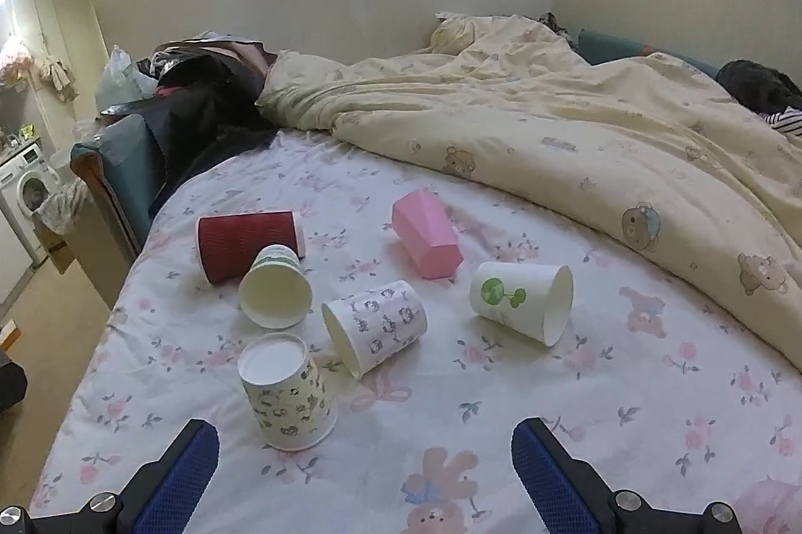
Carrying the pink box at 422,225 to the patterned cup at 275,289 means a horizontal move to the left in the frame.
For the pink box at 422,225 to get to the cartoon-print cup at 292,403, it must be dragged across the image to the left.
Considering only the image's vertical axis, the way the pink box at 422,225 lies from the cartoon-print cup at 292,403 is up.
